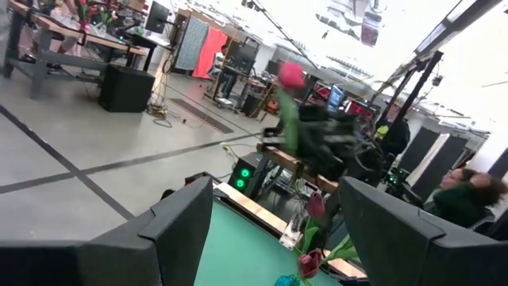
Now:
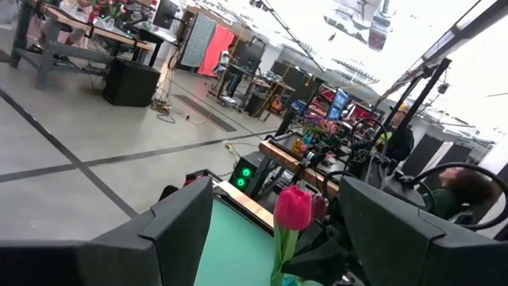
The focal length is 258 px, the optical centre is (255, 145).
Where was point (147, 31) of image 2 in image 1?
[139, 36]
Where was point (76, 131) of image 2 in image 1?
[73, 139]
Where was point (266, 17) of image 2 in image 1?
[258, 17]
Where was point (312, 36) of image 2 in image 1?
[305, 34]
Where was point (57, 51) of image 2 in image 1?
[50, 60]
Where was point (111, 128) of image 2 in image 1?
[108, 135]
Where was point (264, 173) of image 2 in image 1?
[263, 173]
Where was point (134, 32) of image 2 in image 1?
[127, 37]
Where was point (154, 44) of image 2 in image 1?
[147, 49]
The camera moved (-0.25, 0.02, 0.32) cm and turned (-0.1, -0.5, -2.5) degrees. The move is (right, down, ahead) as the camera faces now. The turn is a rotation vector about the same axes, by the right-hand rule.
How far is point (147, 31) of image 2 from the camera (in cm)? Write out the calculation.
Same point in image 1: (139, 36)
Lens distortion: small
Without the rotation = (139, 36) rotated by (0.1, 0.5, 2.5) degrees = (146, 31)
Parallax in x = 146 - 147 = -1 px, too small to triangulate
Estimated depth: about 377.1 cm
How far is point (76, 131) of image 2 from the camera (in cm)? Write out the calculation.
Same point in image 1: (73, 139)
Lens distortion: small
Without the rotation = (73, 139) rotated by (0.1, 0.5, 2.5) degrees = (77, 131)
Parallax in x = 77 - 76 = 1 px, too small to triangulate
Estimated depth: about 248.6 cm
